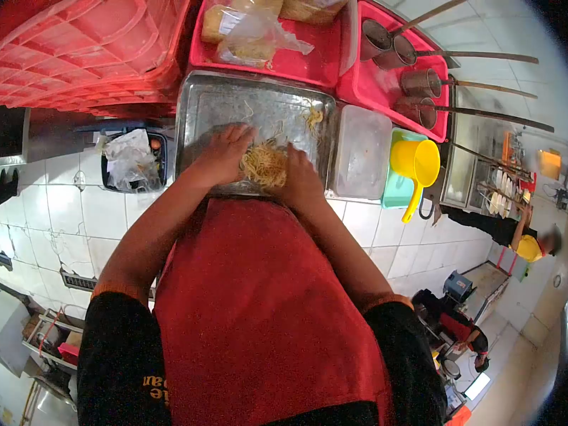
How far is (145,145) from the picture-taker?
0.760m

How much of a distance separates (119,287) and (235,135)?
1.203 ft

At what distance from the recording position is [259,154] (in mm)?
488

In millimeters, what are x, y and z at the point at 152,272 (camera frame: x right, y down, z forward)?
(-201, 93, 286)

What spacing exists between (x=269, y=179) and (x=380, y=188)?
0.322 meters

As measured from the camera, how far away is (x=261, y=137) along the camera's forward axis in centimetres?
51.1

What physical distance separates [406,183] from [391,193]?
0.085 m

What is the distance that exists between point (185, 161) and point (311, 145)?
1.051 ft

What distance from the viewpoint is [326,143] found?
543 mm

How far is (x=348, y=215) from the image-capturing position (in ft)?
5.667

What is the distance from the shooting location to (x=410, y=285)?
2359 mm

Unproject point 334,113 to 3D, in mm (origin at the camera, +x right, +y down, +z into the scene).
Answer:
(134, -255, 512)

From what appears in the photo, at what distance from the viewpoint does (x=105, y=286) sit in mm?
214

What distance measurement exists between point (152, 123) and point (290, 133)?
62.7 centimetres

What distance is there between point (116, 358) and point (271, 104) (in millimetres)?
614

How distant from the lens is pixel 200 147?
0.474 m

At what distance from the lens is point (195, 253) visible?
299 mm

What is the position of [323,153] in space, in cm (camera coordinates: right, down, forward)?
(10.5, -15.4, 55.0)
